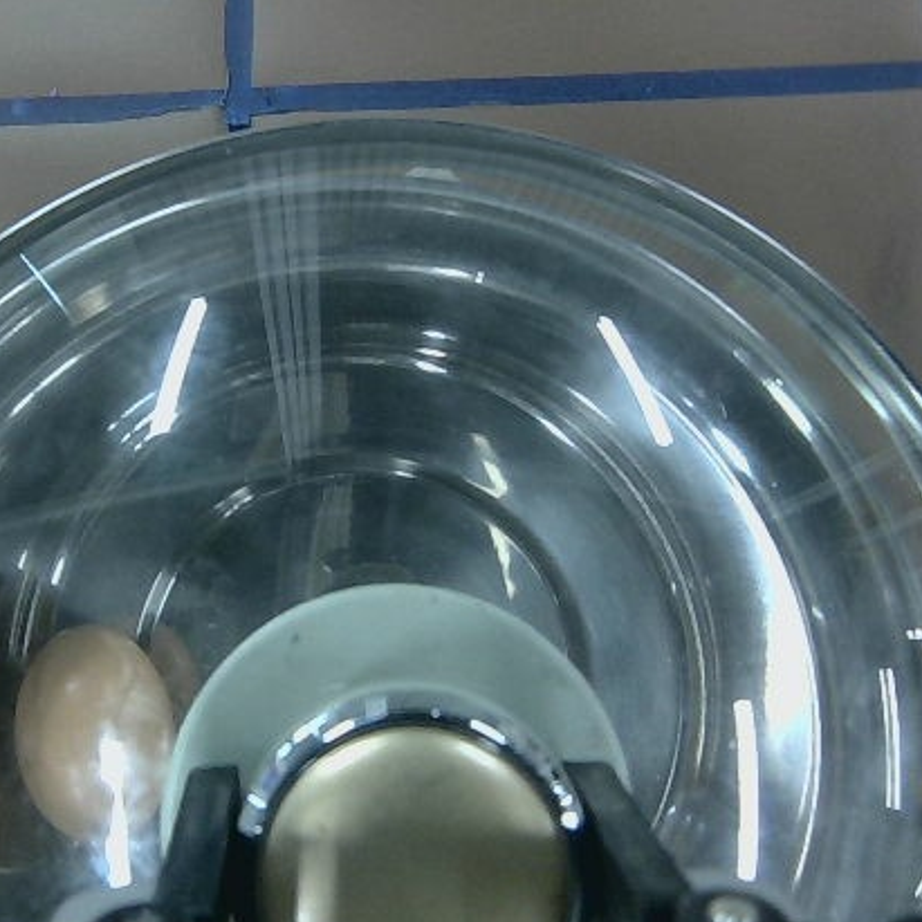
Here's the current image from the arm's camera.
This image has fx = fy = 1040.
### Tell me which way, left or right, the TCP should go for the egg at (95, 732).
left

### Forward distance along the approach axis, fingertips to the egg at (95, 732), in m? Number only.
0.061

